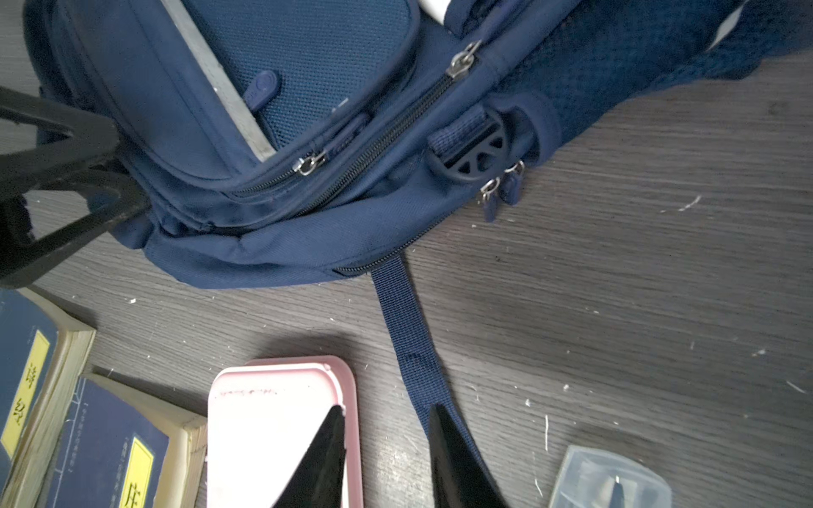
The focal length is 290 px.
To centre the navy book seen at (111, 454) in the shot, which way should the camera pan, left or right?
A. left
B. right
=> A
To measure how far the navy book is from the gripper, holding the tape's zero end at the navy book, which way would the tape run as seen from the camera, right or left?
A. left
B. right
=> B
